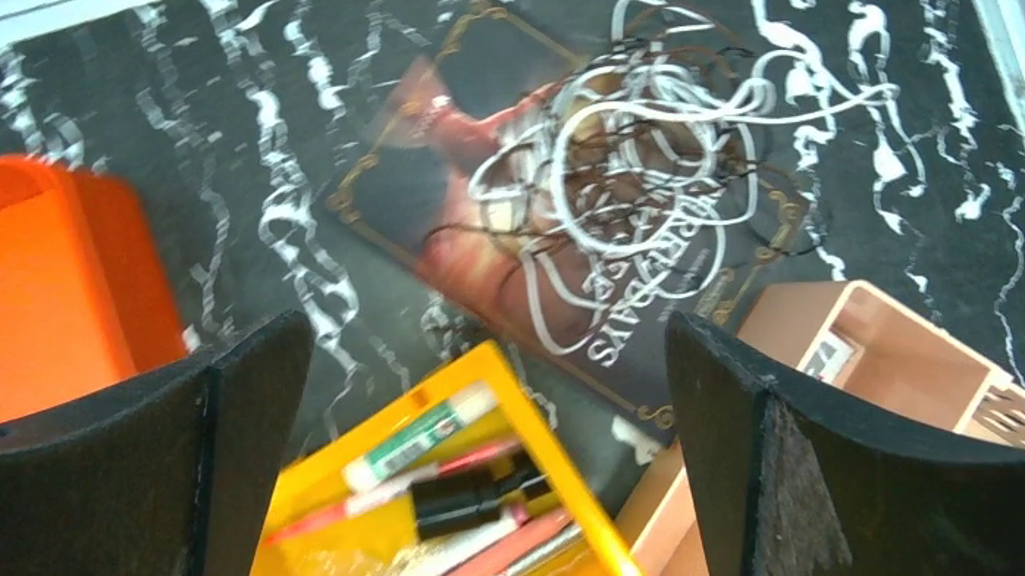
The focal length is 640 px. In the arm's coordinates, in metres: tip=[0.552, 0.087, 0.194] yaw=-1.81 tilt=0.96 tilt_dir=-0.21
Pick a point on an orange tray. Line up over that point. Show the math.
Orange tray: at (33, 299)
Going straight down, the gripper lands at: (510, 317)
Error right in the picture ≈ -0.248 m
Error up in the picture ≈ 0.011 m
Picture right, in the arm's axes = (cos(yaw), sin(yaw)) = (cos(-1.81), sin(-1.81)) = (-0.237, -0.972)
Picture up, in the arm's axes = (-sin(yaw), cos(yaw)) = (0.972, -0.237)
Move = error right × picture right + error up × picture up = -0.248 × (-0.237, -0.972) + 0.011 × (0.972, -0.237) = (0.069, 0.238) m
New position = tip + move = (0.552, 0.087) + (0.069, 0.238) = (0.621, 0.325) m
Length of the move = √(0.069² + 0.238²) = 0.248 m
Lined up to begin with (within 0.02 m)? 0.248 ≥ 0.02, so no
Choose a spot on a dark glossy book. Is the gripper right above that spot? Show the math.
Dark glossy book: at (470, 240)
Going straight down, the gripper lands at: (510, 317)
Error right in the picture ≈ -0.019 m
Error up in the picture ≈ 0.037 m
Picture right, in the arm's axes = (cos(yaw), sin(yaw)) = (cos(-1.81), sin(-1.81)) = (-0.237, -0.972)
Picture up, in the arm's axes = (-sin(yaw), cos(yaw)) = (0.972, -0.237)
Move = error right × picture right + error up × picture up = -0.019 × (-0.237, -0.972) + 0.037 × (0.972, -0.237) = (0.040, 0.010) m
New position = tip + move = (0.552, 0.087) + (0.040, 0.010) = (0.592, 0.097) m
Length of the move = √(0.040² + 0.010²) = 0.041 m
Lined up (within 0.02 m)? 0.041 ≥ 0.02, so no
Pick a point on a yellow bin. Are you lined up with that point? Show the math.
Yellow bin: at (319, 563)
Going straight down, the gripper lands at: (510, 317)
Error right in the picture ≈ -0.096 m
Error up in the picture ≈ -0.121 m
Picture right, in the arm's axes = (cos(yaw), sin(yaw)) = (cos(-1.81), sin(-1.81)) = (-0.237, -0.972)
Picture up, in the arm's axes = (-sin(yaw), cos(yaw)) = (0.972, -0.237)
Move = error right × picture right + error up × picture up = -0.096 × (-0.237, -0.972) + (-0.121) × (0.972, -0.237) = (-0.095, 0.122) m
New position = tip + move = (0.552, 0.087) + (-0.095, 0.122) = (0.457, 0.209) m
Length of the move = √((-0.095)² + 0.122²) = 0.155 m
Lined up (within 0.02 m)? 0.155 ≥ 0.02, so no
